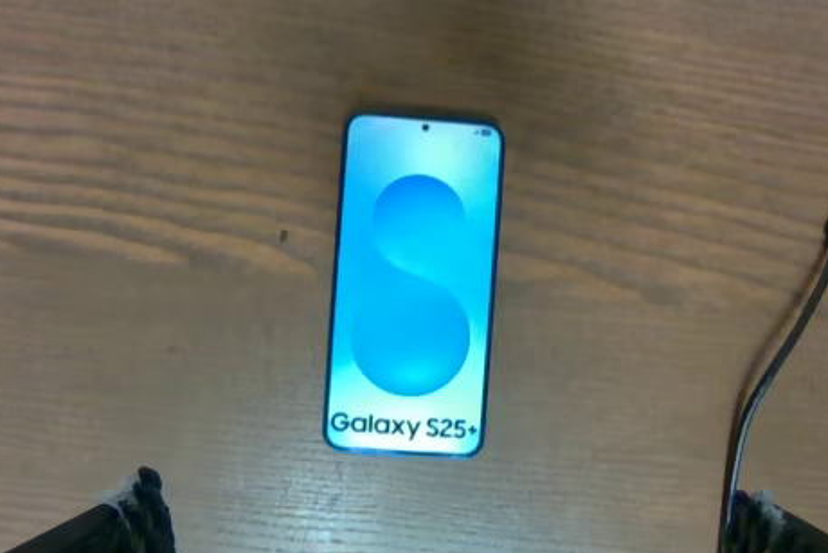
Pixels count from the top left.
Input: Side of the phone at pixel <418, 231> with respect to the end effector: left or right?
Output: Left
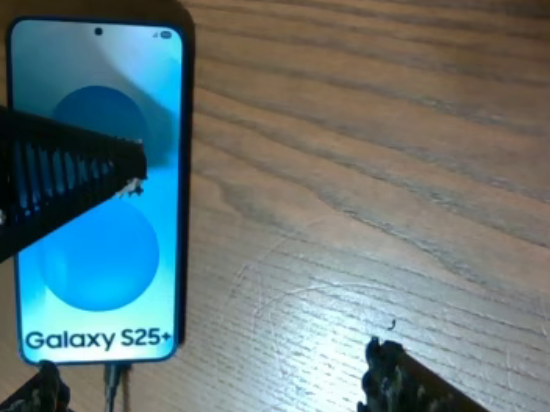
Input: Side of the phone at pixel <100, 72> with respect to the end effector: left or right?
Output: Left
